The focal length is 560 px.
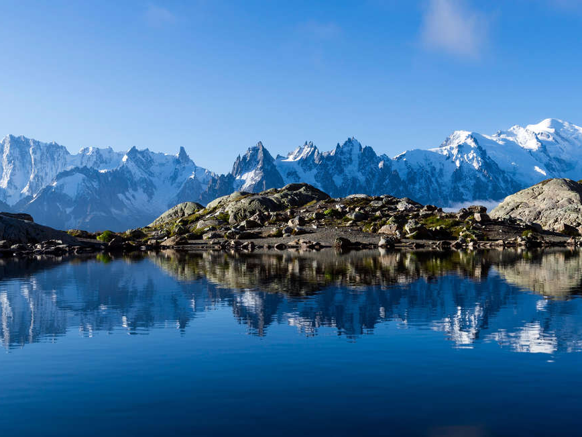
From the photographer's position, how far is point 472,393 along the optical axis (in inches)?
769

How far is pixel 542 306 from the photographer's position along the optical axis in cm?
3863

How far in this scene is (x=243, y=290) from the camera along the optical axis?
5161 cm

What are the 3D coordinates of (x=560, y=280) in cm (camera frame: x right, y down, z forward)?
(2704, 628, 5389)

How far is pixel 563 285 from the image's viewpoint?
50005 mm

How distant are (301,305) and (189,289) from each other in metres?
16.3

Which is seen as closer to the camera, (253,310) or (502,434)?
(502,434)

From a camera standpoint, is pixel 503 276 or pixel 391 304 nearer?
pixel 391 304

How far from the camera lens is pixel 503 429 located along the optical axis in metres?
16.1

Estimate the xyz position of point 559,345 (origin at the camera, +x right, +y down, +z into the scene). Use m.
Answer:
(13.45, 6.37, 26.93)

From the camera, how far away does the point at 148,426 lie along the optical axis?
1765 cm

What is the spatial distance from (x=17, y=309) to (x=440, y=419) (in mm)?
37658

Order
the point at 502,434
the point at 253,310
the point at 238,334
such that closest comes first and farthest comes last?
1. the point at 502,434
2. the point at 238,334
3. the point at 253,310

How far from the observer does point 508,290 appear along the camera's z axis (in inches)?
1872

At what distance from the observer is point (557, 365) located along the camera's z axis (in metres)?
23.1

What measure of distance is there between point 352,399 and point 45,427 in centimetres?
998

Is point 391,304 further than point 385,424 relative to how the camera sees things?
Yes

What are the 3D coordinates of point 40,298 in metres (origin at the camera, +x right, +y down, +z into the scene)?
(-22.06, 7.08, 51.07)

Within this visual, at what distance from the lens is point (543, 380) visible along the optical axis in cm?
2085

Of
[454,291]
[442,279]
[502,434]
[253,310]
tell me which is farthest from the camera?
[442,279]

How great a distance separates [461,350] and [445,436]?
442 inches

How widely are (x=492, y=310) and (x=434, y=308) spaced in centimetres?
401

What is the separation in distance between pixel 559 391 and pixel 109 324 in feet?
90.7
